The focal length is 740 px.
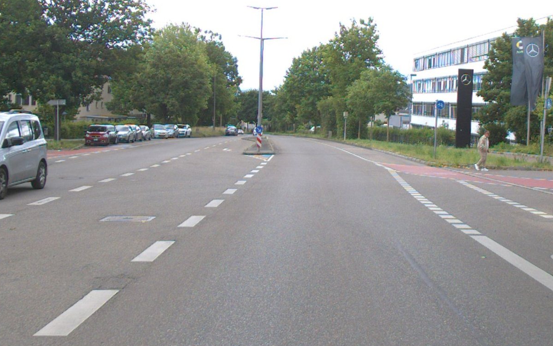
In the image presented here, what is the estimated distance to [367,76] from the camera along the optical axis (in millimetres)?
66201

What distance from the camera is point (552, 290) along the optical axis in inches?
279

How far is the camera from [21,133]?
17304mm

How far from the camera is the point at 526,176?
24889 millimetres

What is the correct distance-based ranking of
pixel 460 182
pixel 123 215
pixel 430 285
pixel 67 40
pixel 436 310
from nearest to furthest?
pixel 436 310 < pixel 430 285 < pixel 123 215 < pixel 460 182 < pixel 67 40

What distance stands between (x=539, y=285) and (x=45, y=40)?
54929 millimetres

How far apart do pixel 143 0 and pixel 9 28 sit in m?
10.1

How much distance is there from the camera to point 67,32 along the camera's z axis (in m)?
53.3

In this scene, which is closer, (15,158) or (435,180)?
(15,158)

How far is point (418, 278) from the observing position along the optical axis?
7635mm

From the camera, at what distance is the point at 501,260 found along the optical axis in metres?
8.61

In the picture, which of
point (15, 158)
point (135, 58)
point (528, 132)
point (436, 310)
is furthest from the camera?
point (135, 58)

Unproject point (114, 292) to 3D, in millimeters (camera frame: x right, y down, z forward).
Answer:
(-1479, 1041, 6993)

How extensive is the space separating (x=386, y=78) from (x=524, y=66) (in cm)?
1318

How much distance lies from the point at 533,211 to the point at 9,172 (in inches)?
428

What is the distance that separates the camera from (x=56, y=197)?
1601 centimetres

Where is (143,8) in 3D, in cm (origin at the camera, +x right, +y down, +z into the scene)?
(-1003, -1186, 5623)

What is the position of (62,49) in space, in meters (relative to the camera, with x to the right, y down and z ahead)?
(-15.57, -8.58, 54.94)

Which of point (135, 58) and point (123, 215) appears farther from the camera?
point (135, 58)

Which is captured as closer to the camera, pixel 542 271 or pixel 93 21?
pixel 542 271

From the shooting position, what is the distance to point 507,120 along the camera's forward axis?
5250 cm

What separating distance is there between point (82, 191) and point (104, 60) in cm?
4181

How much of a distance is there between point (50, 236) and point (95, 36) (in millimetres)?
49762
